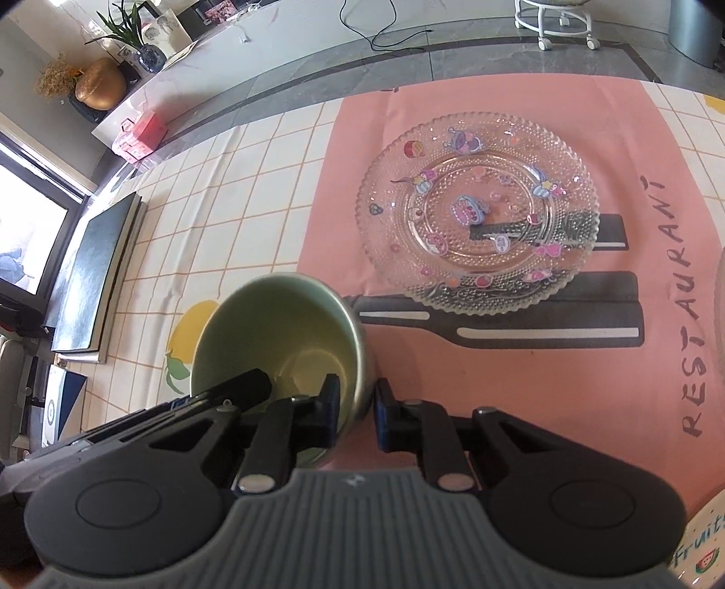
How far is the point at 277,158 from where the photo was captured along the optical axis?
0.286 metres

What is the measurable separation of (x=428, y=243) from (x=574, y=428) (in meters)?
0.132

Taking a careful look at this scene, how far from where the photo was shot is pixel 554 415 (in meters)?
0.140

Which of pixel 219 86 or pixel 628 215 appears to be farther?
pixel 219 86

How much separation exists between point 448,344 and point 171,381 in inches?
8.36

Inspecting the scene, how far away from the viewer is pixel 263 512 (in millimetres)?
47

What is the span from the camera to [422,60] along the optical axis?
2.957ft

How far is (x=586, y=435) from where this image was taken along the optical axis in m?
0.130

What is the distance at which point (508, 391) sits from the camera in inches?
6.04

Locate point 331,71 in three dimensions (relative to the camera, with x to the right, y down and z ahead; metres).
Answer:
(-0.098, -0.869, 1.052)

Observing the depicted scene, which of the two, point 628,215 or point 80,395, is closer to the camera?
point 628,215

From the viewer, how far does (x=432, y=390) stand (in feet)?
0.551

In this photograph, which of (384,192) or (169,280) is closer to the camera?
(384,192)

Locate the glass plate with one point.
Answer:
(476, 213)

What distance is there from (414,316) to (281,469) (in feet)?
0.445

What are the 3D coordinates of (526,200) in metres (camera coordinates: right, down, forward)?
(0.102, -0.063, 0.181)

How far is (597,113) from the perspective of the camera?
181 mm

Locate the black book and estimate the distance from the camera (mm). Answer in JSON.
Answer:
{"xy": [95, 272], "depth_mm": 320}

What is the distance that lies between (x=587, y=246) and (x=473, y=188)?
80 mm
